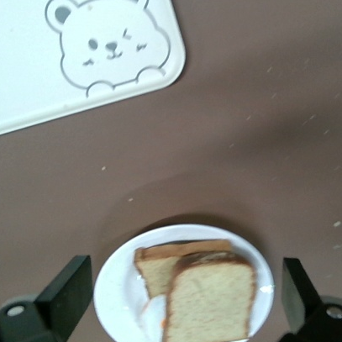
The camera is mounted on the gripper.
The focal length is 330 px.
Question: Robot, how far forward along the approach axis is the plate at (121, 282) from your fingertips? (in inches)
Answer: 9.0 inches

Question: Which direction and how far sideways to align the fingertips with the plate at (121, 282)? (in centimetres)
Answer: 10.0 centimetres to the left

